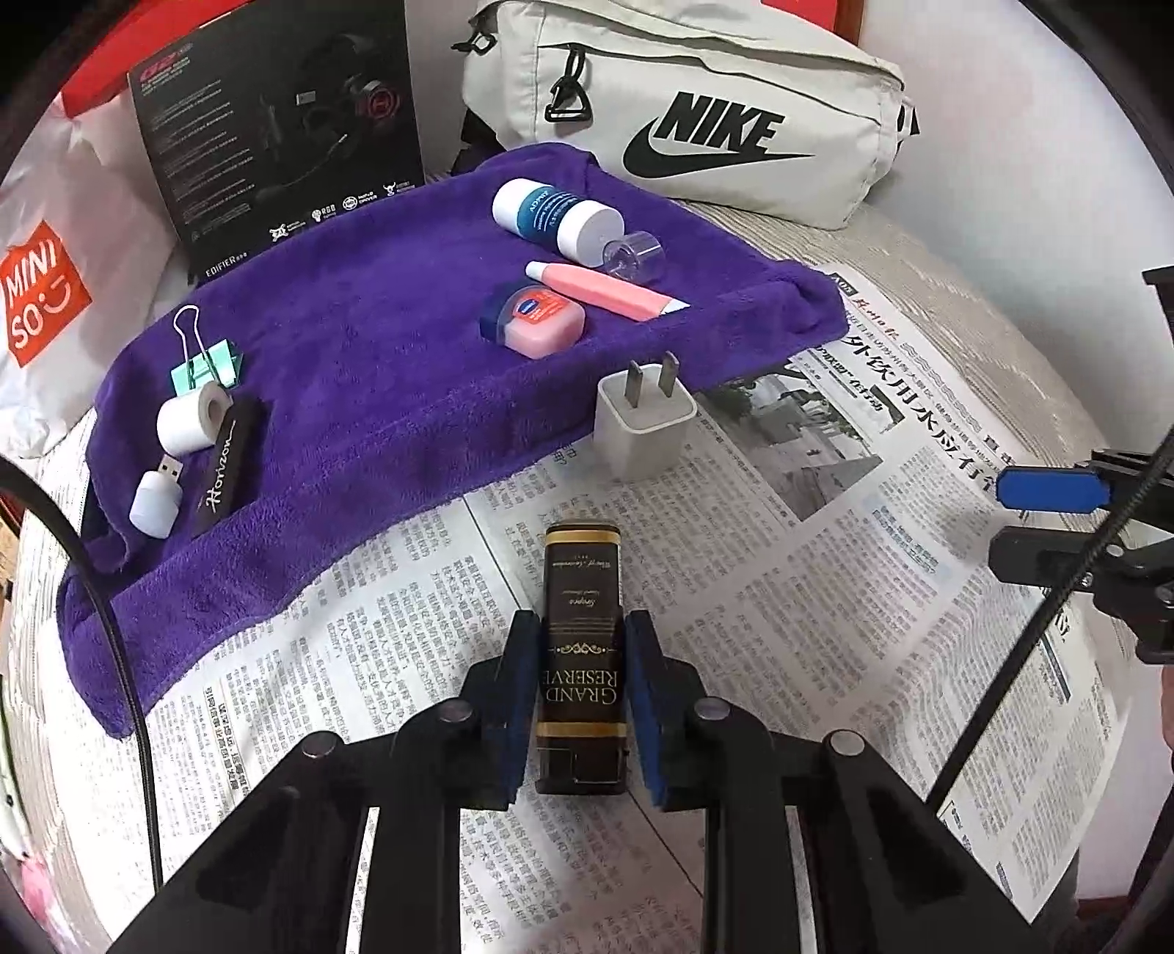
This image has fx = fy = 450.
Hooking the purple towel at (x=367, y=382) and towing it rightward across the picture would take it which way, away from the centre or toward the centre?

toward the centre

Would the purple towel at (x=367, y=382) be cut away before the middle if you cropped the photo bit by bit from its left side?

yes

